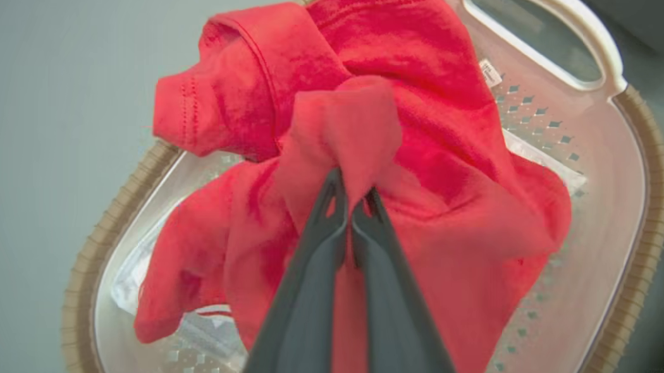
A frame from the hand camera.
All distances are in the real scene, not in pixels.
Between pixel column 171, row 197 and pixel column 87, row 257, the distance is four centimetres.
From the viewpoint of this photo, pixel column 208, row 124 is fourteen centimetres away.
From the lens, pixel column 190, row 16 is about thirty centimetres away.
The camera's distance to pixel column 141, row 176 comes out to fifteen centimetres.
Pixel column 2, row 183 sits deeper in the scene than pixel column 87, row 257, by thirteen centimetres.
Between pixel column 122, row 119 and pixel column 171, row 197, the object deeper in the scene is pixel column 122, row 119.
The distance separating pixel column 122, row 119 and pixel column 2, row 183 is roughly twelve centimetres.
